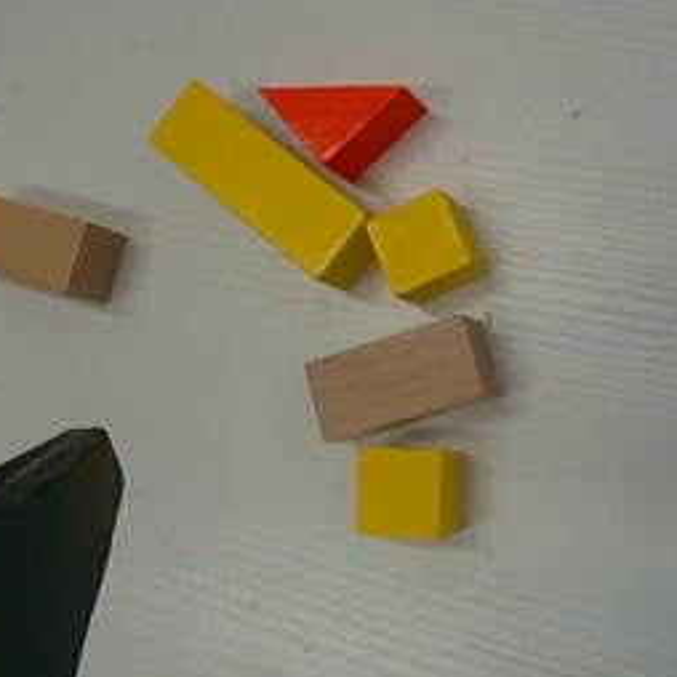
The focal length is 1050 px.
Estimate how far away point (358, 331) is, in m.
0.328
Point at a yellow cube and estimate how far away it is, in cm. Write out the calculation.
Position in the image: (411, 491)
Edges: (358, 493), (465, 493)
Apparent size = 465 - 358 = 107 px
True size ~ 3.1 cm
Distance = focal length * true size / apparent size = 1050 * 3.1 / 107 = 30.4 cm
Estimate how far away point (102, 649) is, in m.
0.339
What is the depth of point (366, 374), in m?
0.301
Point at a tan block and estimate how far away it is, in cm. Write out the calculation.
Position in the image: (38, 243)
Edges: (23, 286), (46, 210)
Apparent size = sqrt((46 - 23)**2 + (286 - 210)**2) = 79 px
True size ~ 2.6 cm
Distance = focal length * true size / apparent size = 1050 * 2.6 / 79 = 34.6 cm
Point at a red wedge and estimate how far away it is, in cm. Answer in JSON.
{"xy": [345, 118], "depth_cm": 31.0}
